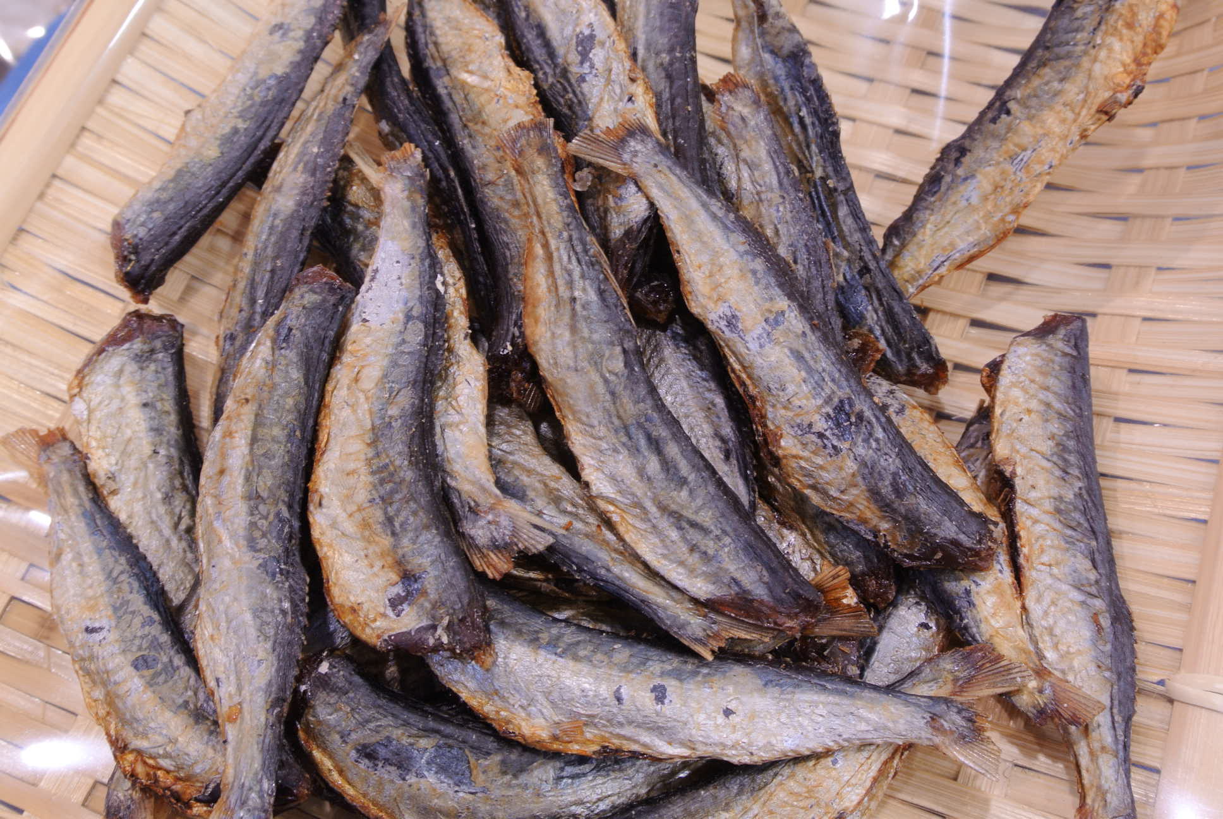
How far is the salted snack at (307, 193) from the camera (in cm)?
43.0
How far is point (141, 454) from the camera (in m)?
0.396
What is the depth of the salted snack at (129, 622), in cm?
33.9
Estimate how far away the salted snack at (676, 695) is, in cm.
37.2
